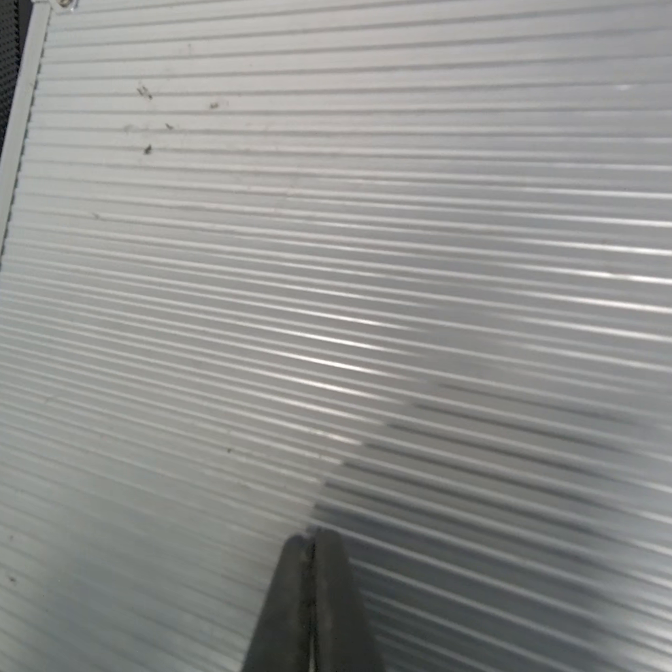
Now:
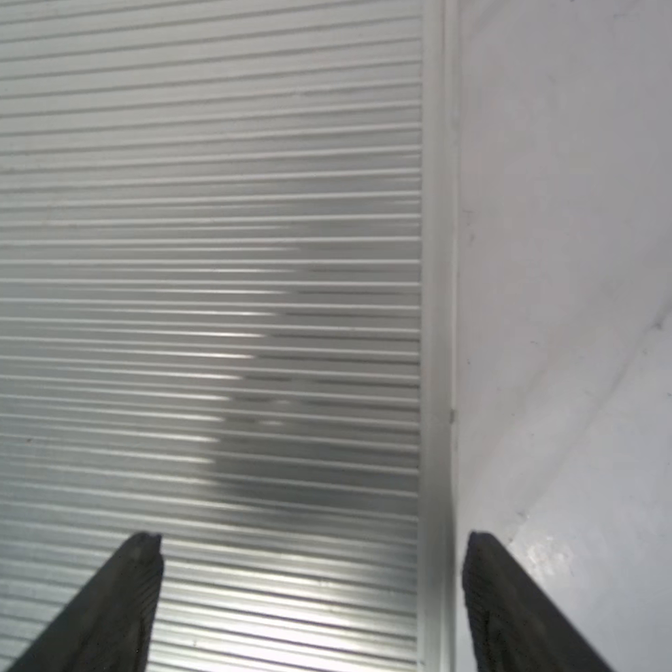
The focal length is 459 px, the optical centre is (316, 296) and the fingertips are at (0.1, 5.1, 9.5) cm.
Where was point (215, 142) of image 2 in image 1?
[500, 135]
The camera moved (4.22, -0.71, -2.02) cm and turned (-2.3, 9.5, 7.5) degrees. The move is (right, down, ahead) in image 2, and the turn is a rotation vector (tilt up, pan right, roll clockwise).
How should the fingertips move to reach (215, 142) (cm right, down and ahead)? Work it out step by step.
In image 1: (500, 135)
Lens distortion: small
With the camera's turn undone = (500, 135) rotated by (2.3, -9.5, -7.5) degrees = (396, 105)
Disparity in x = 396 - 215 = 181 px
Pixels from centre = 396 - 316 = 80 px
Depth = (focal length × move right - pixels from centre × move ahead) / disparity = (459 × 4.22 - 80 × (-2.02)) / 181 = (1936.98 - (-161.6)) / 181 = 2098.58 / 181 = 11.6 cm
Right of the camera ≈ -2.5 cm
Down from the camera ≈ -3.6 cm
Offset = (right, down, depth) - fingertips = (-2.5, -3.6, 11.6) - (0.1, 5.1, 9.5) = (-2.6, -8.7, 2.1) cm
Between the fingers? no
